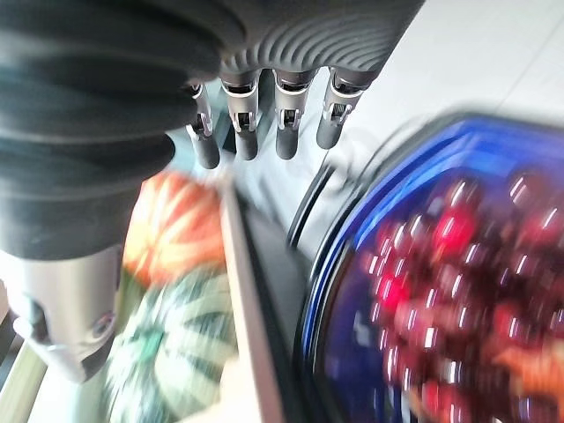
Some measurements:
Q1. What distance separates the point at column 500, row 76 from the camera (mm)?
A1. 557mm

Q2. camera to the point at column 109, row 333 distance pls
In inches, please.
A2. 2.9in

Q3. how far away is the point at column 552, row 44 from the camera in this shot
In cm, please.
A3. 48.4cm

